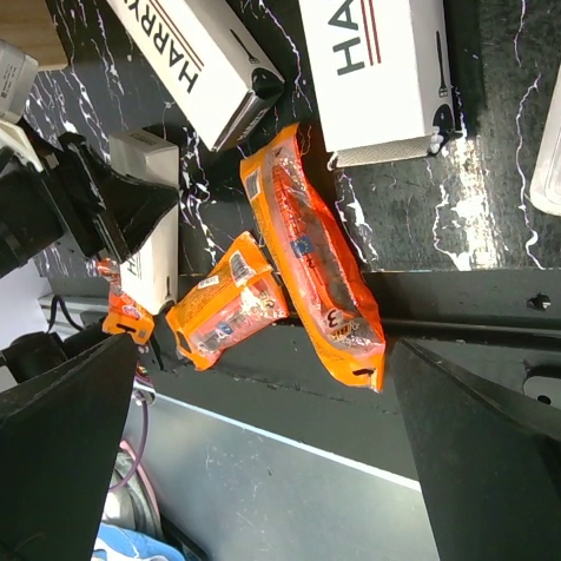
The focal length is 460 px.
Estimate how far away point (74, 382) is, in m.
0.102
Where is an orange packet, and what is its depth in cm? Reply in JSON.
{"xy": [336, 307], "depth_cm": 29.6}
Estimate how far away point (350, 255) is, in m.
0.297
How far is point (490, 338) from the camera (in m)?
0.259
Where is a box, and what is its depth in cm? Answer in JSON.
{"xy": [203, 53], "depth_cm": 27.8}
